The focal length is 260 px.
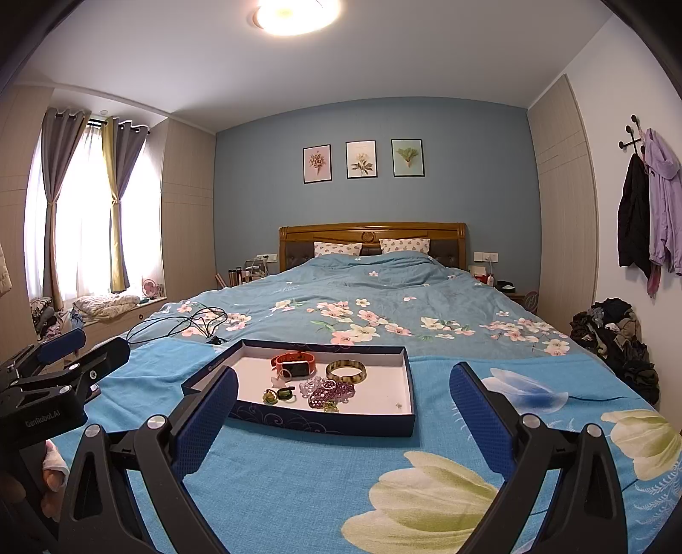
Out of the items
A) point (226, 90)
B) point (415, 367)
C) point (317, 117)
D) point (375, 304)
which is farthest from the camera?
point (317, 117)

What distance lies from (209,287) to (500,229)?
3221 millimetres

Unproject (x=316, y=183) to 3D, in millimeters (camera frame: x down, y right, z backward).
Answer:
(-1123, -256, -2459)

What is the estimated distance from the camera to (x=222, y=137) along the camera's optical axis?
8.468 feet

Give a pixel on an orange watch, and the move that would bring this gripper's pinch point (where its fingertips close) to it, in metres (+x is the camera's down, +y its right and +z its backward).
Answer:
(294, 363), offset (0.067, -0.073, -0.255)

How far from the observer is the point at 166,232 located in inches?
83.70

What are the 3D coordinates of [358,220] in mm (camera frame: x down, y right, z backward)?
(-716, 156, -2443)

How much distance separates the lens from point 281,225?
2.636 metres

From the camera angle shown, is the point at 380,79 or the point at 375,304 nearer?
the point at 375,304

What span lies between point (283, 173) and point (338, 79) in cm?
116.0

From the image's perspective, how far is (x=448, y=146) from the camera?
208.1 cm

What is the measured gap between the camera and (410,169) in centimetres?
222.5

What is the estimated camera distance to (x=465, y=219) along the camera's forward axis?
86.71 inches

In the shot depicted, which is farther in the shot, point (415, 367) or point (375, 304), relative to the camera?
point (375, 304)

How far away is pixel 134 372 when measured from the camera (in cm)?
35.2

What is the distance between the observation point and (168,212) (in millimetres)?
2113

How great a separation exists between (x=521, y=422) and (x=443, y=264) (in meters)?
2.316

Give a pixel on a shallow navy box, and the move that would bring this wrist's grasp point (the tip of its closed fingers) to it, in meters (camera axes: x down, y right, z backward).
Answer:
(299, 422), offset (0.105, -0.049, -0.136)

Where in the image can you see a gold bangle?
(346, 371)

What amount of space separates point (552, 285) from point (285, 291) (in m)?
2.300
